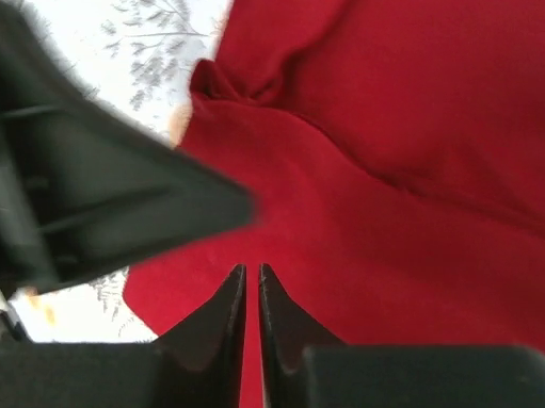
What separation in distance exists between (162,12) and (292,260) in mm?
191

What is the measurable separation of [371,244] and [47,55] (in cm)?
16.3

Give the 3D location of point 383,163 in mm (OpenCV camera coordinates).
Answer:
(53, -19, 204)

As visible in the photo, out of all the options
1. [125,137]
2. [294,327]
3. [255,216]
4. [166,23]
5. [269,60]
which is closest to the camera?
[294,327]

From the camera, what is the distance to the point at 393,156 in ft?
0.662

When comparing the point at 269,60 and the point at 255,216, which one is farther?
the point at 269,60

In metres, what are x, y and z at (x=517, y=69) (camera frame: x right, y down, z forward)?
(0.096, -0.053, 0.169)

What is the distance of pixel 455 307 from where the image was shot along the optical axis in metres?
0.192

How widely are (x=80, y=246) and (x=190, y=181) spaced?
49 millimetres

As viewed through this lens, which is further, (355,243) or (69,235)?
(355,243)

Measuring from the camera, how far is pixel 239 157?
0.836 feet

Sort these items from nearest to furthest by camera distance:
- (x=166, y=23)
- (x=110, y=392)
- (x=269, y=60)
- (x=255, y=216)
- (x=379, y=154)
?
(x=110, y=392) → (x=255, y=216) → (x=379, y=154) → (x=269, y=60) → (x=166, y=23)

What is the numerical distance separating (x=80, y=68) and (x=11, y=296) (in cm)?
27.1

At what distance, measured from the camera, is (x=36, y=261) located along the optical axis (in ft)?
0.468

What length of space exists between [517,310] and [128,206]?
0.166m

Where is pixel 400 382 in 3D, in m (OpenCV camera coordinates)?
(0.010, 0.014, 0.032)

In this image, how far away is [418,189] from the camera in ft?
0.639

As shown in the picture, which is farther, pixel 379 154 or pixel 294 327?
pixel 379 154

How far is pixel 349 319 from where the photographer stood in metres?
0.221

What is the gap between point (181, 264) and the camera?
0.958 ft

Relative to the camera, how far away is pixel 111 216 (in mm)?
157

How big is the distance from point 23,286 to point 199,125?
0.156 meters

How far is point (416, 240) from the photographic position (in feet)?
0.650
